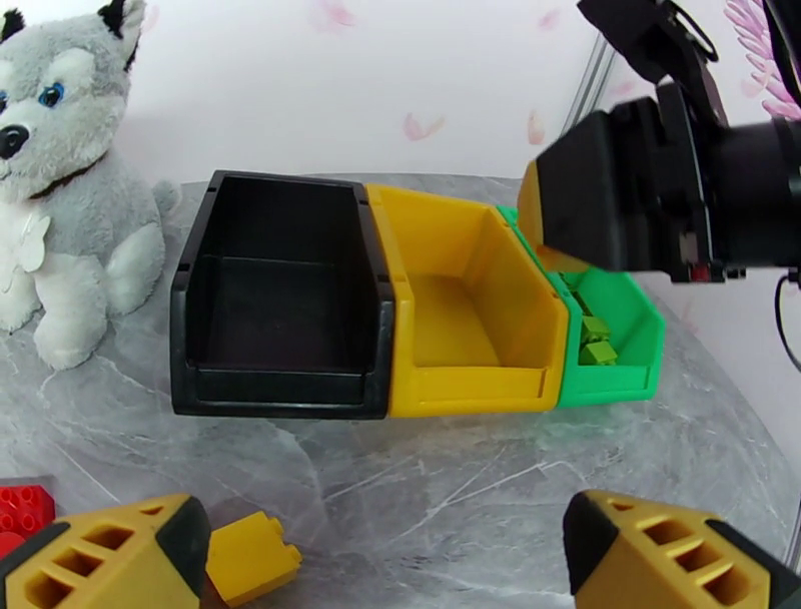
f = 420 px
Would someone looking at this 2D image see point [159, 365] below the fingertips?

no

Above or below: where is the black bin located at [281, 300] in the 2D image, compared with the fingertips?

above

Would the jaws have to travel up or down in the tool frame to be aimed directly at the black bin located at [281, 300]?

down

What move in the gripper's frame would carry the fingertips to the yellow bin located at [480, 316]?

right 78 millimeters / down 82 millimeters / forward 258 millimeters

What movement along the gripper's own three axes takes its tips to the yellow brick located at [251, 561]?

left 61 millimeters / down 80 millimeters / forward 27 millimeters

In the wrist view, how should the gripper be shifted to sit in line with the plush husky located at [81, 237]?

left 182 millimeters / up 36 millimeters

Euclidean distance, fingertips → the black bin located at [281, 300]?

248 millimeters

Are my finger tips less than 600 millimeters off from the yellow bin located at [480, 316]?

yes

